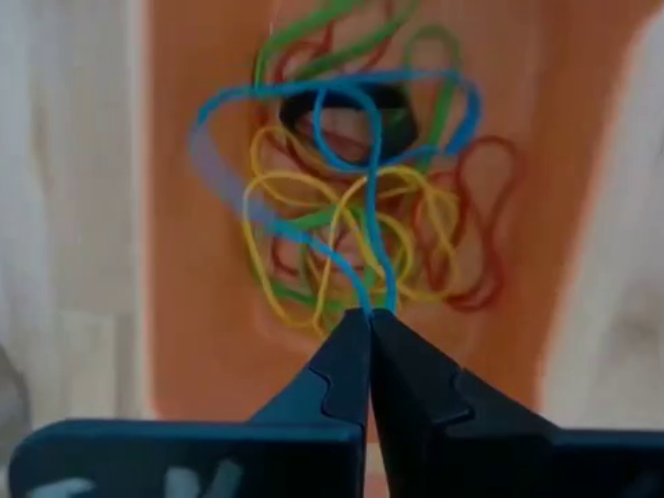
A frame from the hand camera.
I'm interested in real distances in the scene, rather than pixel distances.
What is the distance between the spot at pixel <422, 280> and the spot at pixel <379, 173>, measured point to point?
55 millimeters
What distance is the spot at pixel <302, 331> from the camera at?
225 millimeters
Say the depth of the spot at pixel <422, 280>.
211 millimeters
Tell me how far into the scene the spot at pixel <140, 43> sits, measured from the camera.
199 millimeters
Distance from the spot at pixel <140, 43> to the spot at pixel <372, 352>?
186 millimeters
Report the depth value at the spot at pixel <425, 325>.
216 millimeters
